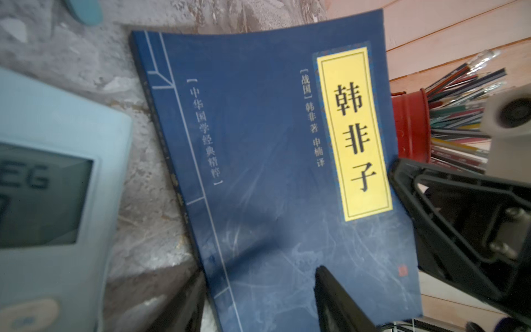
**Nudge the pale calculator a little leftward in the picture: are the blue book and the pale calculator then further apart or closer together?**
Further apart

**Scanning the photo from right to left, which object comes up first: the blue book or the pale calculator?**
The blue book

**If pixel size alone were used to judge real size, would that method underestimate or overestimate the blue book relative to the pale calculator?**
Underestimate

**Suppose a person claims the pale calculator is farther from the lens than the blue book. Is that person wrong or right?**
Wrong

